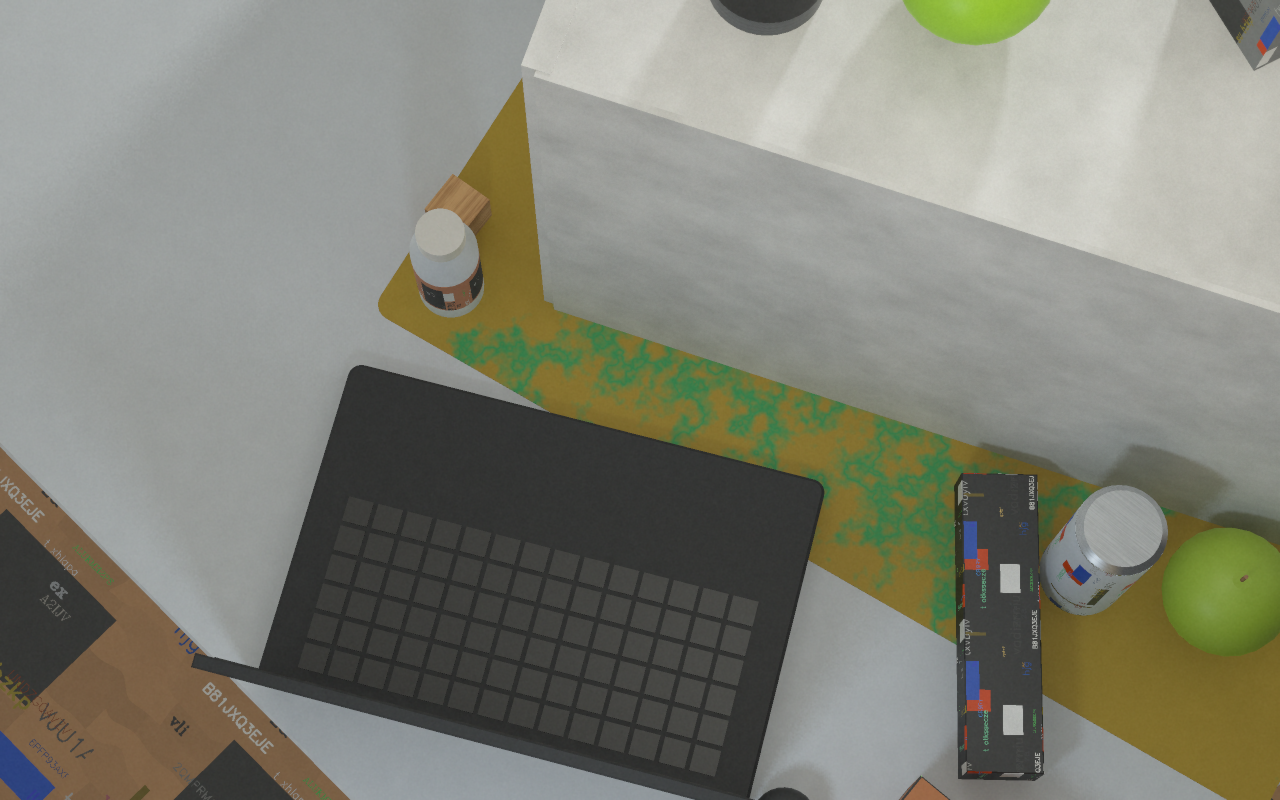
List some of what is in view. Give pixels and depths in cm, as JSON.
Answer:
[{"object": "bottle", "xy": [446, 264], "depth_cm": 146.8}, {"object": "laptop", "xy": [542, 586], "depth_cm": 149.2}]

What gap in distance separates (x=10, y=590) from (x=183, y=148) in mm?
709

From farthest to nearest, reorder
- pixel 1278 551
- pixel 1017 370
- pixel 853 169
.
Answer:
pixel 1278 551, pixel 1017 370, pixel 853 169

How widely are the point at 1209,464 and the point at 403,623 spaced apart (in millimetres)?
494

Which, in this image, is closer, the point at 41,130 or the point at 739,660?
the point at 739,660

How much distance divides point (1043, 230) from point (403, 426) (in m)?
0.500

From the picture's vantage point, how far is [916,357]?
1.403 metres

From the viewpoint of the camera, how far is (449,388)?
5.008 ft

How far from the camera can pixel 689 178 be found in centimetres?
125.1

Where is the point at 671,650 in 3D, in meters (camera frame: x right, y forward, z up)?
(0.019, 1.481, -0.154)

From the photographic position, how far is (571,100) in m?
1.203

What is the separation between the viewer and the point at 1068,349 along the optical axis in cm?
130.5

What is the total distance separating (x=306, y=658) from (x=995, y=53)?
577 millimetres

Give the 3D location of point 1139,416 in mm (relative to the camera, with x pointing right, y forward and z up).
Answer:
(284, 1371, -9)

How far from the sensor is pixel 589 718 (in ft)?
4.822

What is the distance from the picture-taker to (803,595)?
4.937 ft

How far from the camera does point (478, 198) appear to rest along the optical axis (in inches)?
60.68

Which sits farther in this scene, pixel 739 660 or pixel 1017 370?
pixel 739 660
